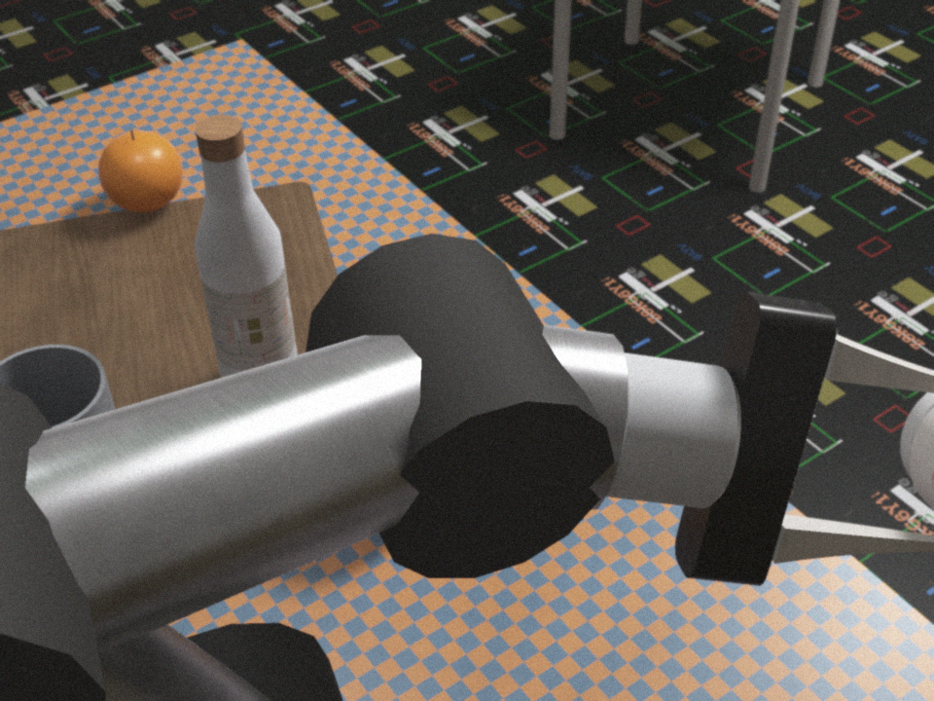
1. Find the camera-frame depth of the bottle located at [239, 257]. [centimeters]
Approx. 86.8 centimeters
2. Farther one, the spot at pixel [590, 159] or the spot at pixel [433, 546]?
The spot at pixel [590, 159]
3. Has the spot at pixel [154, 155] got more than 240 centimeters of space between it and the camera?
No
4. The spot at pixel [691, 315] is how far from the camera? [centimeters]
Approx. 198.9 centimeters
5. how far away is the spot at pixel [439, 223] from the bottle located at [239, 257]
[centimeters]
Approx. 29.7 centimeters
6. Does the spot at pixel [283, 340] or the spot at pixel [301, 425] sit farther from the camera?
The spot at pixel [283, 340]
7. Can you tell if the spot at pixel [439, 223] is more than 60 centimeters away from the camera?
Yes
